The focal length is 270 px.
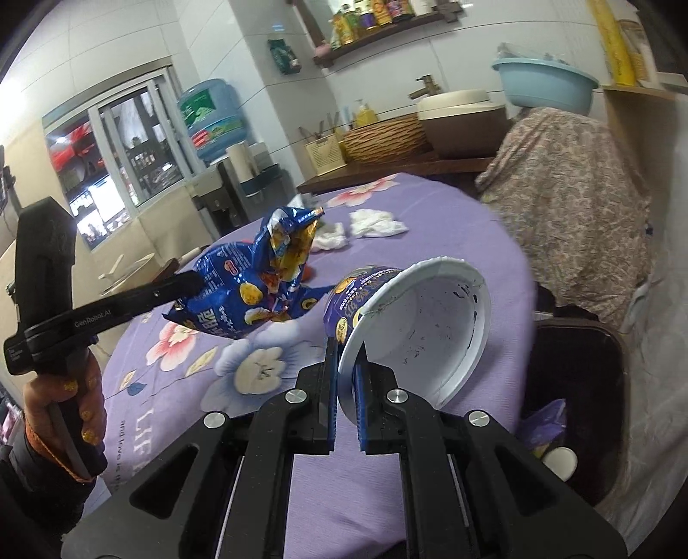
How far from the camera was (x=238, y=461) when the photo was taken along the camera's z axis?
0.062 metres

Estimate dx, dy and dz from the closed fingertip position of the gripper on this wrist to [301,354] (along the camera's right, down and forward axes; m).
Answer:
(-0.042, 0.036, 0.113)

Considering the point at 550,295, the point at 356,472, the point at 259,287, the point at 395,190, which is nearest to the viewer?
the point at 356,472

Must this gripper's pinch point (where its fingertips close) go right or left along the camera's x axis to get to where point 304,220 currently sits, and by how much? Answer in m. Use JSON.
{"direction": "left", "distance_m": 0.027}

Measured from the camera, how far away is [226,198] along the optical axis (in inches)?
40.70

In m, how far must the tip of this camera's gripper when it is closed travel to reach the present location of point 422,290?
0.054

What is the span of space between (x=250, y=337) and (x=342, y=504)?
0.218 metres

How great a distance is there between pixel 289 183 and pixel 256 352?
3.468 ft

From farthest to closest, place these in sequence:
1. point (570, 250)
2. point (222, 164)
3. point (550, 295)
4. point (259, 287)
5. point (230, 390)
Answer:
1. point (222, 164)
2. point (550, 295)
3. point (570, 250)
4. point (230, 390)
5. point (259, 287)

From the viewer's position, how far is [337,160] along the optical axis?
3.523ft

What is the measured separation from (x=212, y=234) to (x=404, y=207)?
1.191 meters

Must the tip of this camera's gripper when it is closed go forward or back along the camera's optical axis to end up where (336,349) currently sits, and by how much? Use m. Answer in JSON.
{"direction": "back", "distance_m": 0.026}

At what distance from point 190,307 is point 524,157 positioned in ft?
2.359

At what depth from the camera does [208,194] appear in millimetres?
1100

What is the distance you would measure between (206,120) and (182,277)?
112.2 centimetres

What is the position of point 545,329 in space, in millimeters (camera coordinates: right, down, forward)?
(321, 81, 325)

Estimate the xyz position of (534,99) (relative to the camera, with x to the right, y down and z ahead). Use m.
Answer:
(0.505, -0.475, 0.437)

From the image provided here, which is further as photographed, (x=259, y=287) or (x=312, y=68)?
(x=312, y=68)

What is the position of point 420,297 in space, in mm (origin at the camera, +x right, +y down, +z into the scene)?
(44, 11, 149)

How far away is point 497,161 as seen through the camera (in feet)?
1.770

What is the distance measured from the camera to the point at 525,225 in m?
0.588

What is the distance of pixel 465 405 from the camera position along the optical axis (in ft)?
0.481

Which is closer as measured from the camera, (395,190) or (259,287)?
(259,287)

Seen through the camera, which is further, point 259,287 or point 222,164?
point 222,164

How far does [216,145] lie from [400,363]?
121.1 cm

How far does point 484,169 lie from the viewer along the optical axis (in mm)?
583

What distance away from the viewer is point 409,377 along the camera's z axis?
15.0 centimetres
